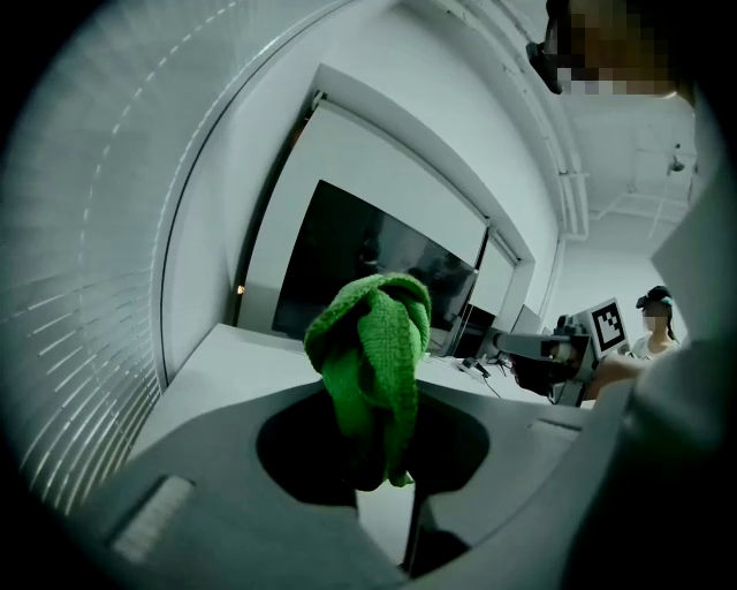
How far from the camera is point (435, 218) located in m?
0.89

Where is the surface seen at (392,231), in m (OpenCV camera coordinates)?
(0.063, -0.154, 0.420)

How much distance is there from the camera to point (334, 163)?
2.031 ft

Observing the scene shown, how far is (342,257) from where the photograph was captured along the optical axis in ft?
1.31

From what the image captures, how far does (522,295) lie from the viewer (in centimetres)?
141.0

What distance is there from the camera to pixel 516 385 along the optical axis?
0.78m

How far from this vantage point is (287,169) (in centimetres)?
56.0

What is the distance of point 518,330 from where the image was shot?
0.89m

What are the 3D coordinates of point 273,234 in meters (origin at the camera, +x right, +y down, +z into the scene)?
(-0.356, -0.222, 0.602)

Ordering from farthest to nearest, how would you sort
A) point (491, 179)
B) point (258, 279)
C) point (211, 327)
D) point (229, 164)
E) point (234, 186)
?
point (491, 179), point (258, 279), point (211, 327), point (234, 186), point (229, 164)

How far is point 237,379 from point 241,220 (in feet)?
1.59

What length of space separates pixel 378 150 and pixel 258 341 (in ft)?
3.02

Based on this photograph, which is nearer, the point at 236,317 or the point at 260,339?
the point at 260,339

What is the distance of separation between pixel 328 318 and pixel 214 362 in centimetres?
44.4

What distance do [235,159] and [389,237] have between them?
425 mm

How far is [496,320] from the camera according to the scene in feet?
5.15

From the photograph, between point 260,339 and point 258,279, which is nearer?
point 260,339
